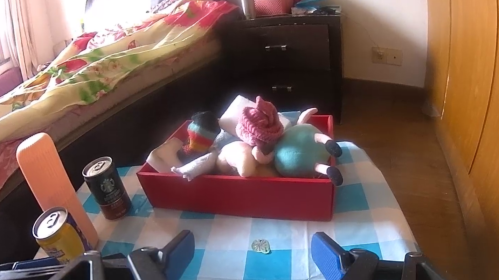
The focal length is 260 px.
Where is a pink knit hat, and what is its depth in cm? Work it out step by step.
Pixel: (259, 123)
Endpoints: (241, 112), (281, 137)
Size in the image = sqrt((281 - 241)^2 + (137 - 112)^2) = 47 px
Actual size ≈ 5.4 cm
Distance from the camera = focal length * actual size / size in the image = 260 * 5.4 / 47 = 29.9 cm
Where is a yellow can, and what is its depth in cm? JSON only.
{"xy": [59, 237], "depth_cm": 20.8}
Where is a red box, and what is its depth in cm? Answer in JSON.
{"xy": [243, 193], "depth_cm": 32.1}
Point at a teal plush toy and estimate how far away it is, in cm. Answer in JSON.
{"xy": [299, 151], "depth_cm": 29.3}
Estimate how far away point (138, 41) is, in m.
0.875
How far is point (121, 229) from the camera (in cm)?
35.3
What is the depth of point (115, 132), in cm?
66.6
